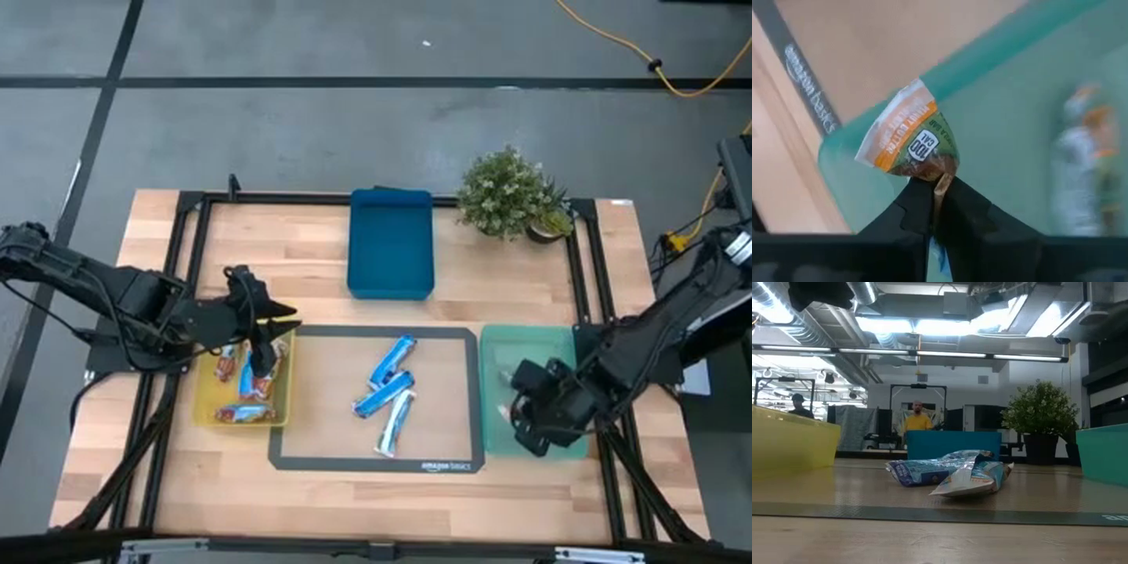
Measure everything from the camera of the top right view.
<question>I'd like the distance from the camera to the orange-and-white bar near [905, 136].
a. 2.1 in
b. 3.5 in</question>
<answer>b.</answer>
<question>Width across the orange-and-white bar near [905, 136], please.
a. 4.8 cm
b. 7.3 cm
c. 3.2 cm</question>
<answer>c.</answer>
